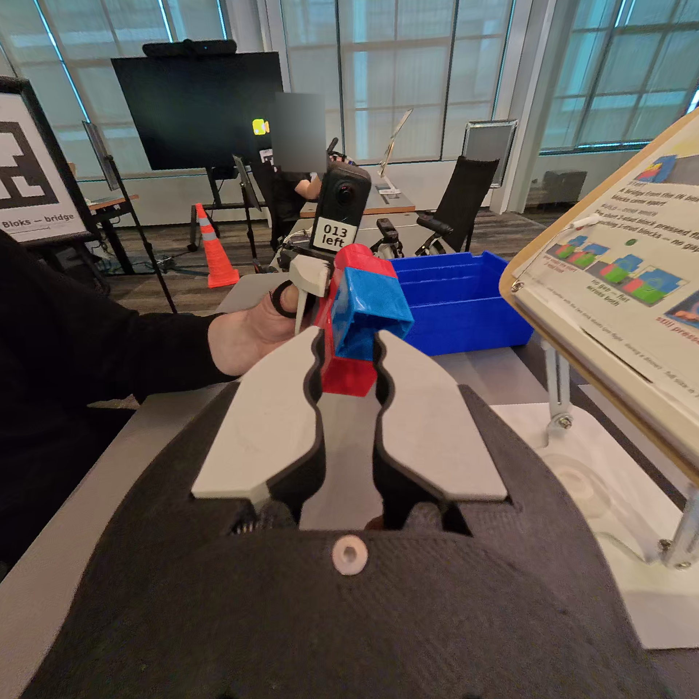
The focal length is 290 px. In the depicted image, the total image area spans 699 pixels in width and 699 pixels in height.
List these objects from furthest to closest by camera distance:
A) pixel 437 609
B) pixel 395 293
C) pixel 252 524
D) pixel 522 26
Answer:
pixel 522 26
pixel 395 293
pixel 252 524
pixel 437 609

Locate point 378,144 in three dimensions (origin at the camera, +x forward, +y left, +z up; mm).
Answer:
(4545, -443, 3179)

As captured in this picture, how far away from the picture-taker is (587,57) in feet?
12.812

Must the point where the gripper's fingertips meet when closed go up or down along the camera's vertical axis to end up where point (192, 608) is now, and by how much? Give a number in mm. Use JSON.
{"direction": "down", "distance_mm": 46}

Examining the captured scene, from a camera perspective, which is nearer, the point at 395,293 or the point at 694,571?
the point at 395,293

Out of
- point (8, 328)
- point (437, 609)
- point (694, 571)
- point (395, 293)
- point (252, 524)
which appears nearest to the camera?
point (437, 609)

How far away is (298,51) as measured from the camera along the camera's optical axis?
3.923m

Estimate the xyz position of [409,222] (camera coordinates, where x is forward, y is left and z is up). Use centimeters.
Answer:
(166.8, -34.3, 72.4)

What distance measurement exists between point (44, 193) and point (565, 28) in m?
5.778

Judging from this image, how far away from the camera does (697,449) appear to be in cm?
12.8

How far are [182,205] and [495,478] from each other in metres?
5.890

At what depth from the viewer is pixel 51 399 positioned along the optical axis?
1.107 feet

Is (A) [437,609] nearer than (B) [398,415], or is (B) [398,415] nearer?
(A) [437,609]

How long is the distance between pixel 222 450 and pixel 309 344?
2.01 inches

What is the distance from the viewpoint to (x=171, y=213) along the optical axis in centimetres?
480.0

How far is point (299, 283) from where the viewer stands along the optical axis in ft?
0.631

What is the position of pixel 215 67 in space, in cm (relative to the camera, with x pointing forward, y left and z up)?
(300.5, 137.5, 289.3)

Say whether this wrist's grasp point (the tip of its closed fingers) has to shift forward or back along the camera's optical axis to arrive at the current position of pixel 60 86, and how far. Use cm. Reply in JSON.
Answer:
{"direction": "forward", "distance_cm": 386.0}

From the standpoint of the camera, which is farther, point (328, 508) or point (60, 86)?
point (60, 86)

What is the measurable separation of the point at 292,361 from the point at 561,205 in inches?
247.74

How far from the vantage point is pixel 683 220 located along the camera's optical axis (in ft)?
0.667

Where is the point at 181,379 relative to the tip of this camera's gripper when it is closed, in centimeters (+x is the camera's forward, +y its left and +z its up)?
(23.8, 22.0, -4.7)

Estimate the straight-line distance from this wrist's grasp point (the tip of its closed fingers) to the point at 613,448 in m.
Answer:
0.359

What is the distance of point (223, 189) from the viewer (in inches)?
170.67

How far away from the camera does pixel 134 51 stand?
3843 millimetres

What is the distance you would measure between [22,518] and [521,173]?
19.499 ft

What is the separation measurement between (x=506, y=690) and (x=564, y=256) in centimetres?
32.1
